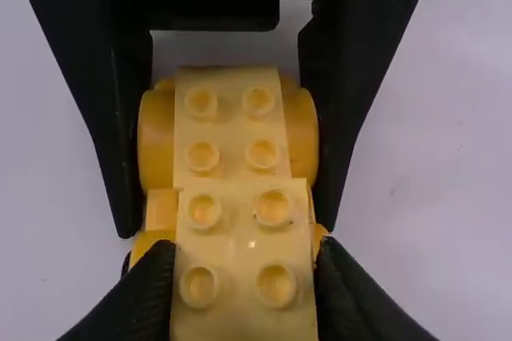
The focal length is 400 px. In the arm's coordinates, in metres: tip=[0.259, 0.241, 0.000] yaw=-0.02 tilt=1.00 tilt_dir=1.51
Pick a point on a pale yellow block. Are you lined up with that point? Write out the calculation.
Pale yellow block: pixel (244, 300)
Going straight down, the gripper lands at: (245, 260)
Error right in the image ≈ -0.001 m
Error up in the image ≈ -0.010 m
Image right, in the arm's axes = (cos(yaw), sin(yaw)) = (cos(-0.02), sin(-0.02)) = (1.000, -0.020)
Image up, in the arm's axes = (-sin(yaw), cos(yaw)) = (0.020, 1.000)
Move = error right · image right + error up · image up = -0.001 · (1.000, -0.020) + (-0.010) · (0.020, 1.000) = (-0.001, -0.010) m
New position = tip + move = (0.259, 0.241) + (-0.001, -0.010) = (0.258, 0.231) m
Length of the move = √((-0.001)² + (-0.010)²) = 0.010 m
Lined up (within 0.02 m)? 0.010 < 0.02, so yes
